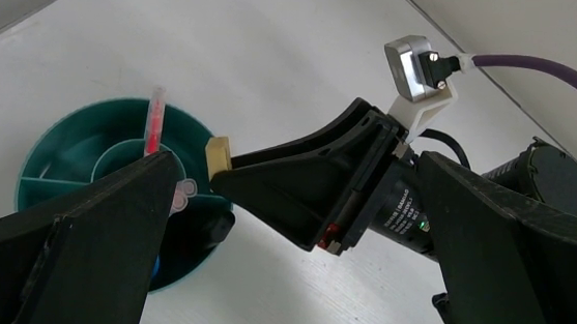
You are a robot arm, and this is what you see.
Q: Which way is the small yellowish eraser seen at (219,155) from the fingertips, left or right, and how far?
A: Left by 5.7 cm
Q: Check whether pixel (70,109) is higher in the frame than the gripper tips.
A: Yes
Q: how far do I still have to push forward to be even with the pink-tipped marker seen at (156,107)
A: 9.4 cm
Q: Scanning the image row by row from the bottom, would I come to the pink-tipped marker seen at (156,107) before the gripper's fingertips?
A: No
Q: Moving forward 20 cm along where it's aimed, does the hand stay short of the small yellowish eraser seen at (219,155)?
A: No
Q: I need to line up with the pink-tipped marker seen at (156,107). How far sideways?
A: Left by 9.8 cm
